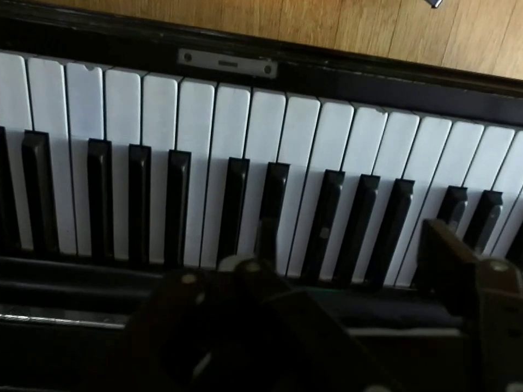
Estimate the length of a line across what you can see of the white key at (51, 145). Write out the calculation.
Physical span ≈ 14.0 cm
Endpoints: (45, 59), (59, 249)
Span in the image = √((59 - 45)² + (249 - 59)²) = 191 px
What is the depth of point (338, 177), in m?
0.29
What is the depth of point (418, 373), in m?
0.08
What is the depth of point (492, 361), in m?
0.07
